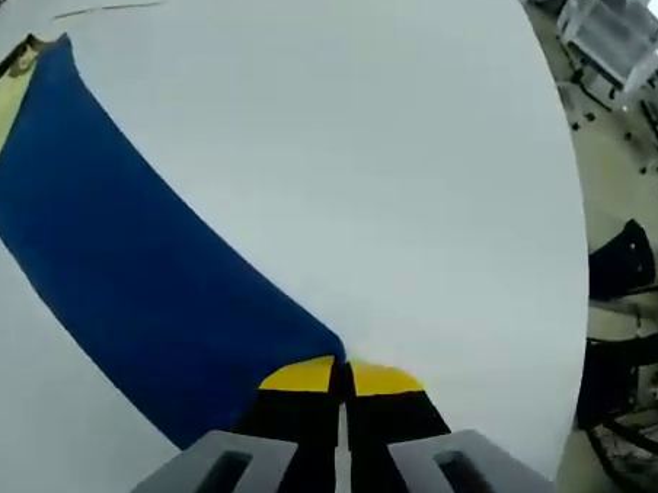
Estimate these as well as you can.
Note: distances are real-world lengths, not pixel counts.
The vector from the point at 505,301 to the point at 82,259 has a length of 23 cm.
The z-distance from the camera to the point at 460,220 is 16 cm.
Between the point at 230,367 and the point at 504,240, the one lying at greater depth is the point at 504,240.
